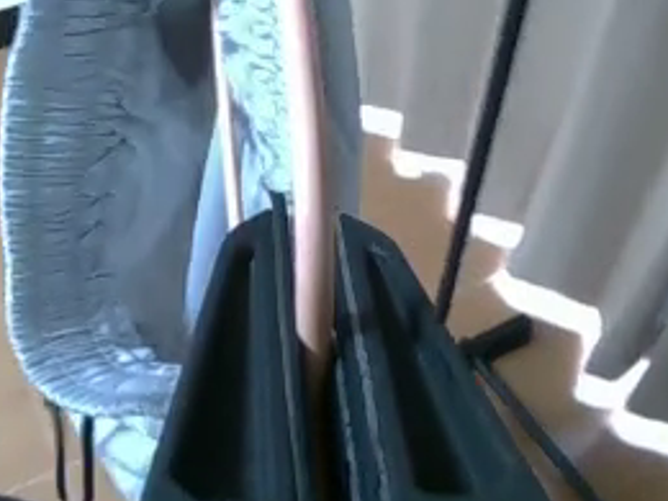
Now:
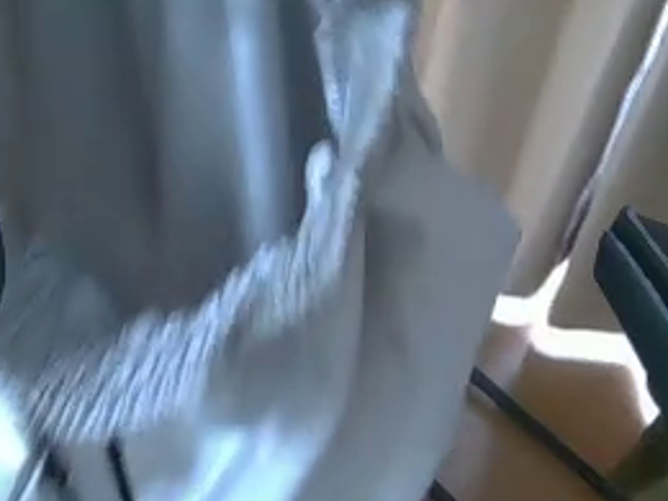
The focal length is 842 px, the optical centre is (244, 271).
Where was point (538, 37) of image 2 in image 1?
[651, 130]
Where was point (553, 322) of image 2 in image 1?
[631, 409]
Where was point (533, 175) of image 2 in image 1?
[633, 262]
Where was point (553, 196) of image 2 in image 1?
[650, 284]
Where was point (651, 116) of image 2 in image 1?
out of view
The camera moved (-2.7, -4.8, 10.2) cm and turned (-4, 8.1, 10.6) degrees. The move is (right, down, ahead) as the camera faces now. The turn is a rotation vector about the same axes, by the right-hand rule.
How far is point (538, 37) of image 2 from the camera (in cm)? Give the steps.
In image 1: (651, 130)
Lens distortion: small
Corrected for the turn = (651, 130) rotated by (4, -8.1, -10.6) degrees = (482, 19)
Shift in x = 482 − 538 = -56 px
Pixels from centre = 482 − 244 = 238 px
Depth = (focal length × move right − pixels from centre × move ahead) ÷ shift = (842 × (-2.7) − 238 × 10.2) ÷ (-56) = (-2273.4 − 2427.6) ÷ (-56) = -4701 ÷ (-56) = 83.9 cm
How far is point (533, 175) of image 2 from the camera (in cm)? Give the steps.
In image 1: (633, 262)
Lens distortion: small
Corrected for the turn = (633, 262) rotated by (4, -8.1, -10.6) degrees = (486, 148)
Shift in x = 486 − 533 = -47 px
Pixels from centre = 486 − 244 = 242 px
Depth = (focal length × move right − pixels from centre × move ahead) ÷ shift = (842 × (-2.7) − 242 × 10.2) ÷ (-47) = (-2273.4 − 2468.4) ÷ (-47) = -4741.8 ÷ (-47) = 100.9 cm
